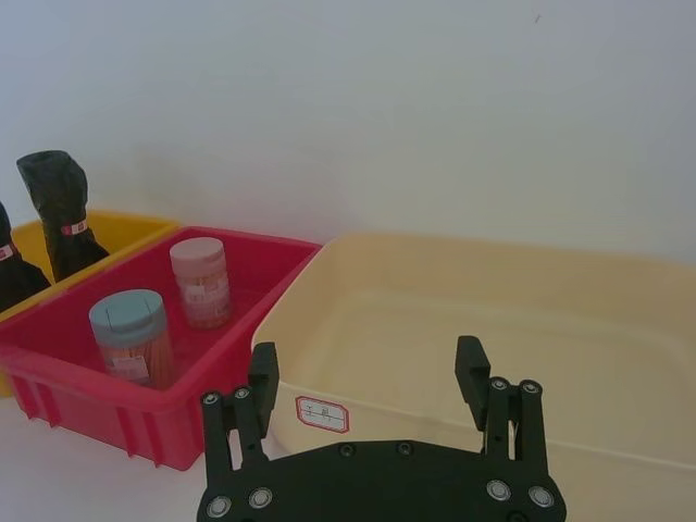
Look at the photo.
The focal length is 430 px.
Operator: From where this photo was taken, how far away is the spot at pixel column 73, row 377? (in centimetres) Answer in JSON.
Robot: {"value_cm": 26.7}
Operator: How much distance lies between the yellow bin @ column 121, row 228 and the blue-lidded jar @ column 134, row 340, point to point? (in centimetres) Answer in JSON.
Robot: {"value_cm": 28.4}
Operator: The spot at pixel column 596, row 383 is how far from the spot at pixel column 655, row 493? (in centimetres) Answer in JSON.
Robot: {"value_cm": 17.7}
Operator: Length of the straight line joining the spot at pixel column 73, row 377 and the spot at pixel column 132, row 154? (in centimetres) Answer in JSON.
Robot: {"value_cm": 33.4}
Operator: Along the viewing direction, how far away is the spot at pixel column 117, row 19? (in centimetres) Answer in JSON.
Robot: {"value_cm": 44.7}
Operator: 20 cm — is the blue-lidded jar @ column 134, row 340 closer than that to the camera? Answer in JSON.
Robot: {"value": false}
